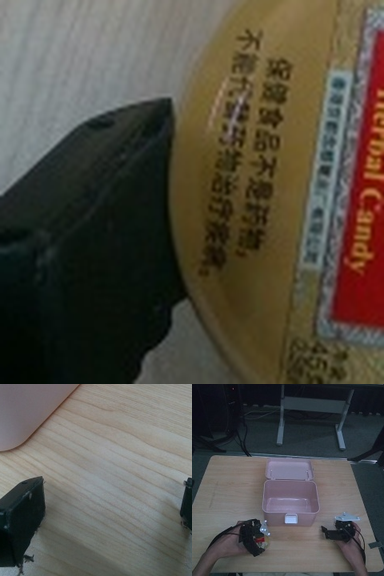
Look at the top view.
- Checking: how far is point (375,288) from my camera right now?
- 3.2 in
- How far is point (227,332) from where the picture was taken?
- 3.4 in
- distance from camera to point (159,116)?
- 3.7 in
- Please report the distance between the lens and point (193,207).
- 3.4 in
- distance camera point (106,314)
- 3.1 in
